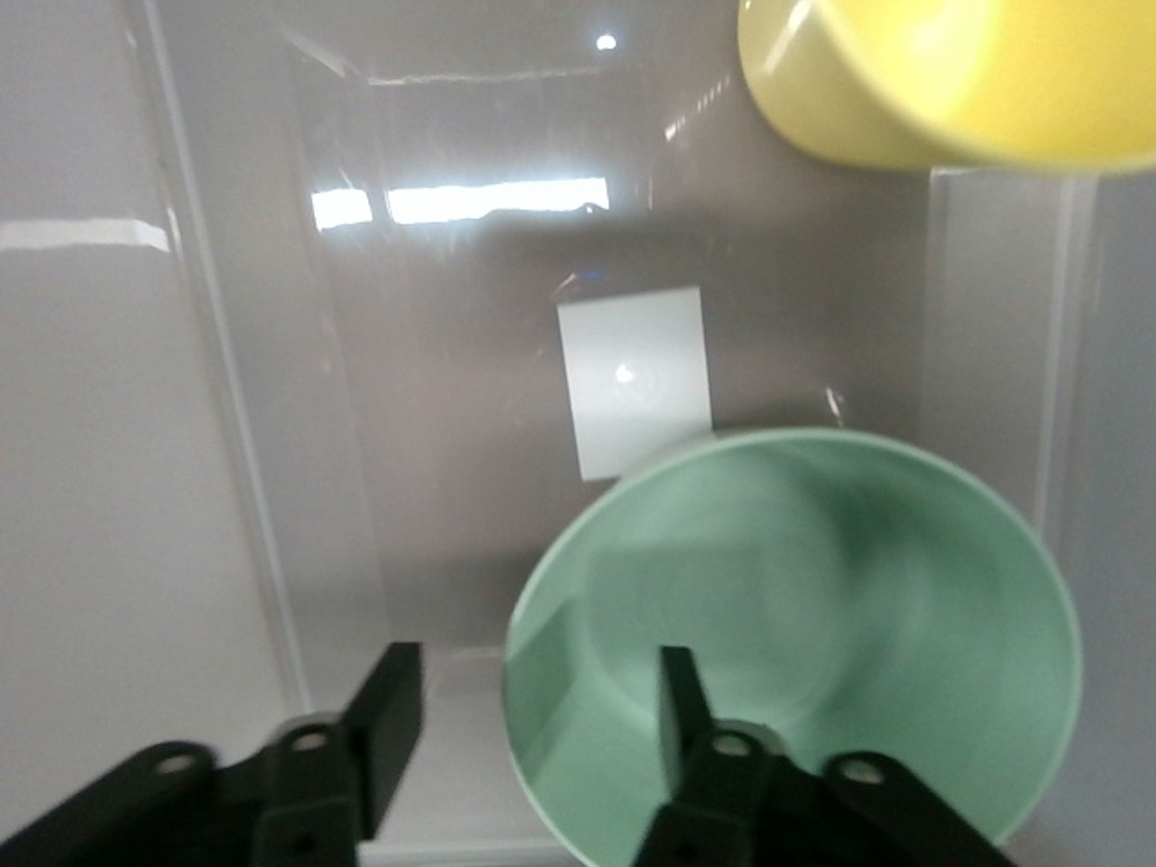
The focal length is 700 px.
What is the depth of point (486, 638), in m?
0.202
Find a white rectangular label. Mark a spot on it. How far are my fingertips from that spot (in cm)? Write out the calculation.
Where the fingertips would meet: pixel (539, 705), depth ≈ 16.4 cm
White rectangular label: pixel (633, 383), depth ≈ 18.1 cm
Forward = object depth − fingertip depth = 18.1 − 16.4 = 1.7 cm
Right of the fingertips ≈ 2.3 cm
Down from the fingertips ≈ -7.7 cm
Total distance = √(forward² + right² + down²) = √(1.7² + 2.3² + (-7.7)²) = 8.2 cm
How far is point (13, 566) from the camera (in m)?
0.195
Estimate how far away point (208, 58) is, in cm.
16.3
